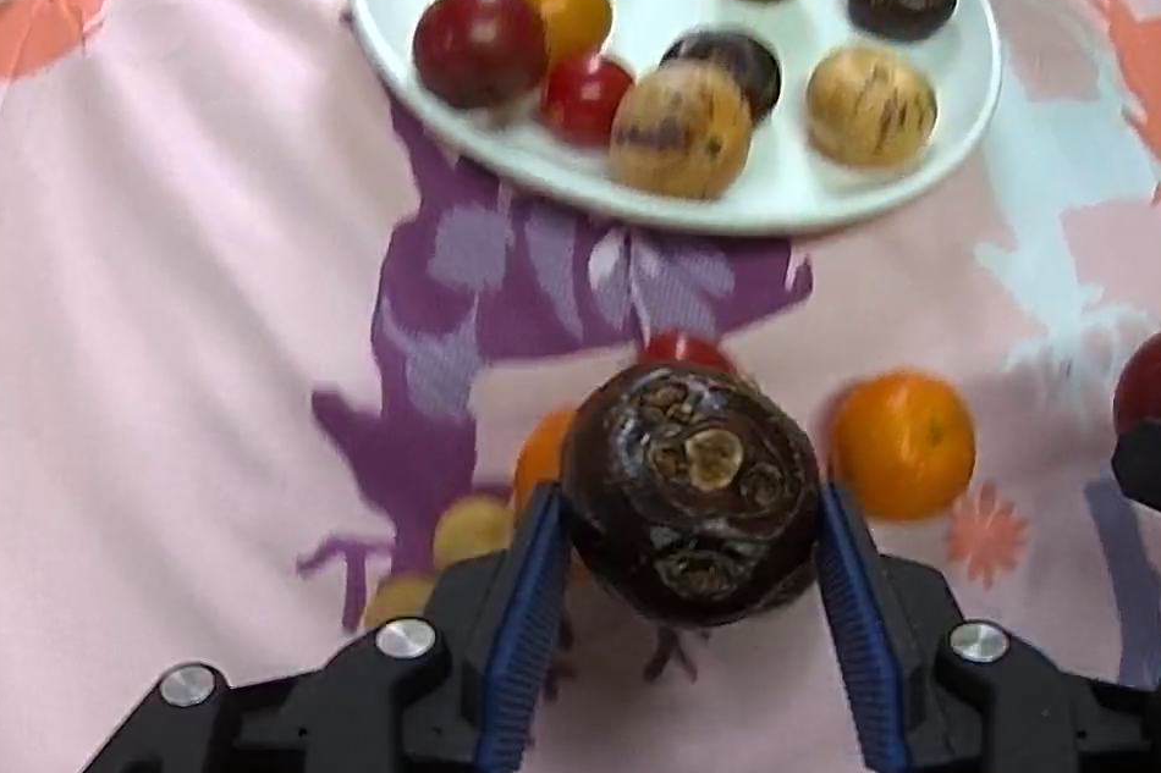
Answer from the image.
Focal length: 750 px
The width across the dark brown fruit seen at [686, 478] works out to 4.0 cm.
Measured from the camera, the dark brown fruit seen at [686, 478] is 10.9 cm away.
